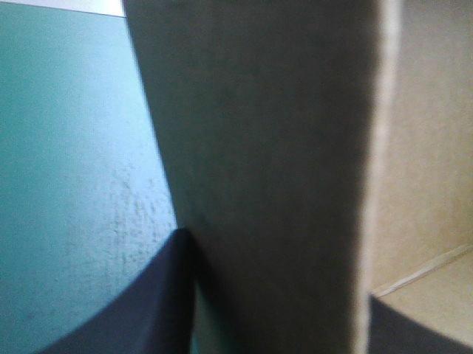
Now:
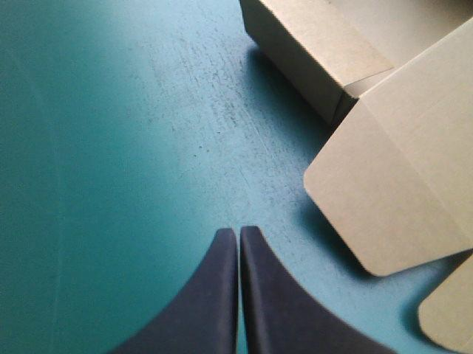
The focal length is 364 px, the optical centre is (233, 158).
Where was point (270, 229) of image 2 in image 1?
out of view
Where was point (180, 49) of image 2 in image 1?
[118, 200]
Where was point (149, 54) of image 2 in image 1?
[71, 194]
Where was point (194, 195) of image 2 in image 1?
out of view
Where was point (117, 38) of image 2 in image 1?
[34, 152]
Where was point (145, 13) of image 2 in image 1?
[90, 127]
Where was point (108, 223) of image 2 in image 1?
out of view
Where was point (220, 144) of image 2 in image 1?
out of view
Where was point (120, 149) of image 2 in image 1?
out of view
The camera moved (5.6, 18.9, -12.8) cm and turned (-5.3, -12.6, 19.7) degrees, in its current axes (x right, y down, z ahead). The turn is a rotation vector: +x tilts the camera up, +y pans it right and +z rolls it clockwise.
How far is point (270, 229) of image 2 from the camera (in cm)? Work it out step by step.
Match in image 1: out of view, so can't triangulate
Depth by eye ≈ 39.9 cm
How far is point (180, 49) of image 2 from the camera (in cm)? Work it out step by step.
Match in image 1: (118, 200)
Lens distortion: small
Without the rotation = (118, 200) rotated by (5.3, 12.6, -19.7) degrees = (215, 187)
Disparity in y = 187 - 49 = 138 px
Pixels from centre = 187 - 158 = 29 px
Depth = (focal length · move down - pixels from centre · move ahead) / disparity = (364 · 18.9 - 29 · (-12.8)) / 138 = (6879.6 - (-371.2)) / 138 = 7250.8 / 138 = 52.5 cm
